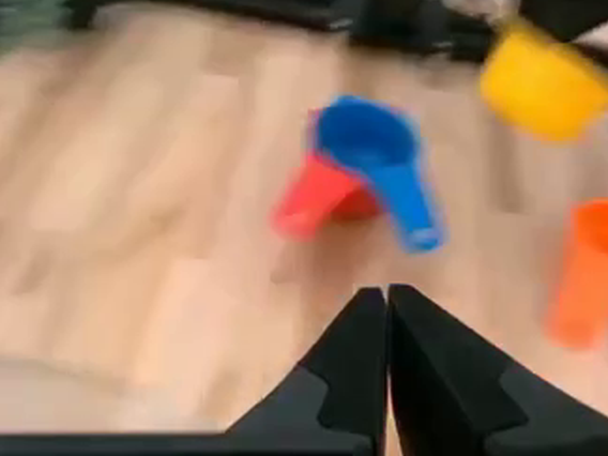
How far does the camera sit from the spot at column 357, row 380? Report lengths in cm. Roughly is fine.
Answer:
7
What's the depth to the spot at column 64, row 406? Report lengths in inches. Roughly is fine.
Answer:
14
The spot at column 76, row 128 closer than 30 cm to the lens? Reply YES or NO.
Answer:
NO
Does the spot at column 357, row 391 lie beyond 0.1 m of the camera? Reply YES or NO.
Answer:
NO
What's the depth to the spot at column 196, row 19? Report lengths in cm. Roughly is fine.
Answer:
63
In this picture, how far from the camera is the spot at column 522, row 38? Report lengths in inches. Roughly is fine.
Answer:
14
